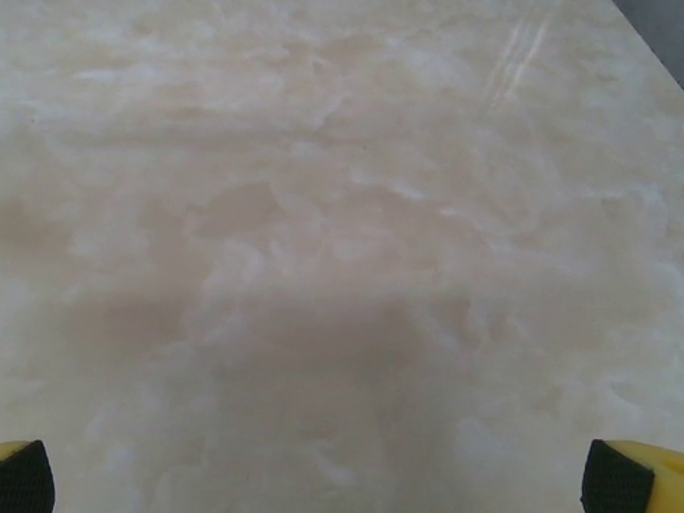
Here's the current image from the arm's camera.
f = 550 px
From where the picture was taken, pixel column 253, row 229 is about 8.6 in away.
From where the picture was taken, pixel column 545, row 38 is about 12.9 in away.
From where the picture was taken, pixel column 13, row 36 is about 10.2 in away.
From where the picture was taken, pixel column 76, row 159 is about 8.8 in away.
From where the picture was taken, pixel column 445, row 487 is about 6.8 in away.
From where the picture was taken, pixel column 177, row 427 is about 6.7 in away.
